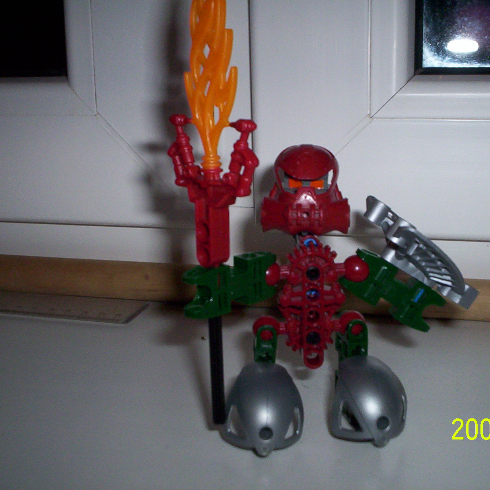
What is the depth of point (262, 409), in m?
0.24
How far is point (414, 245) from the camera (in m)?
0.25
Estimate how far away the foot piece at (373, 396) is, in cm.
25.6
